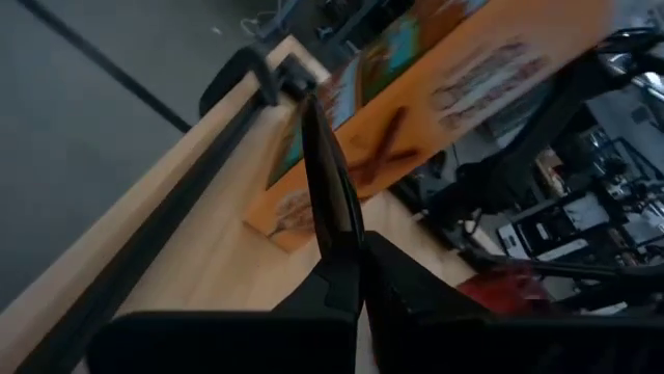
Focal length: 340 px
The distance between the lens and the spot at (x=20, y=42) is 112.9 cm.
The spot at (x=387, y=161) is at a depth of 25.1 cm.
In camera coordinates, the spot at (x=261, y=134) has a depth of 38.7 cm.
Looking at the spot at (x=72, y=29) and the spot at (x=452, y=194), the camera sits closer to the spot at (x=452, y=194).
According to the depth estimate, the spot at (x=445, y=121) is 22.5 cm from the camera.
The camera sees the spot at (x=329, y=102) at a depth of 29.1 cm.
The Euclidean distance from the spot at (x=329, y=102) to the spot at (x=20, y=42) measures 141.5 cm.
